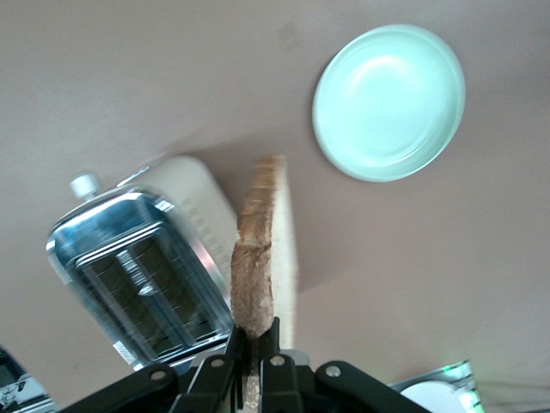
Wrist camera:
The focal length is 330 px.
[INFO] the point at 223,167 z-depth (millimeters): 496
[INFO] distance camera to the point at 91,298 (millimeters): 358
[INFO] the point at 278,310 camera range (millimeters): 167
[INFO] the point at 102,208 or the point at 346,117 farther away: point at 346,117
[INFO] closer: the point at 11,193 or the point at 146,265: point at 146,265
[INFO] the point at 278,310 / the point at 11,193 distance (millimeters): 535
